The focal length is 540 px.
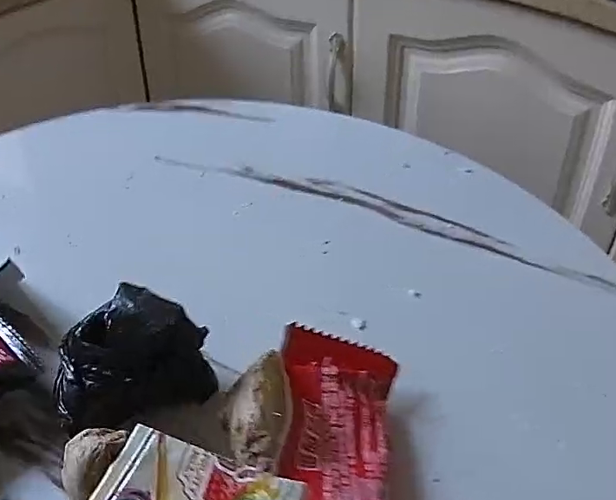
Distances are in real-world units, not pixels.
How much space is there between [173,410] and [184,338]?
2.6 centimetres

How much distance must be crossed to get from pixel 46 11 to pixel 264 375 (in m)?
0.800

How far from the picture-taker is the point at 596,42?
1.742 ft

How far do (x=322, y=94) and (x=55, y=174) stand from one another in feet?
1.748

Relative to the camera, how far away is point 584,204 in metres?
0.645

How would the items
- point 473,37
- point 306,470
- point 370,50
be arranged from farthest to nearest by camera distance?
1. point 370,50
2. point 473,37
3. point 306,470

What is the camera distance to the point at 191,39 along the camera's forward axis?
2.711 feet

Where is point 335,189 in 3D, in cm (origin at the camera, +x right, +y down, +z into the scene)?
(1.4, -3.1, 27.4)

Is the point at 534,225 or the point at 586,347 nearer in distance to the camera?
the point at 586,347

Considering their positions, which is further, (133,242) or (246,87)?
(246,87)

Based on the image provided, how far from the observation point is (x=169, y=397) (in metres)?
0.159

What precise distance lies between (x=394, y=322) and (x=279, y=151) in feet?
0.484

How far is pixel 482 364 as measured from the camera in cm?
18.2

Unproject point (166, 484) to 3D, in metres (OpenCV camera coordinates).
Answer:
(-0.035, 0.057, 0.119)

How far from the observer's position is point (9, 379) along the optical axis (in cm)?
15.5

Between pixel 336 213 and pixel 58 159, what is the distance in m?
0.186

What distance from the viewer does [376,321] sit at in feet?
0.651

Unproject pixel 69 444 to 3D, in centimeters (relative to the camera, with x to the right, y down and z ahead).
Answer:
(-6.4, 5.1, 12.7)

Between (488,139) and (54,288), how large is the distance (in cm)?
60.3

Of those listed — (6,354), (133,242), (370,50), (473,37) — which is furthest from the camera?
(370,50)

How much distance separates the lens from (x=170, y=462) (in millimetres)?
123

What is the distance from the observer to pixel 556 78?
583 millimetres
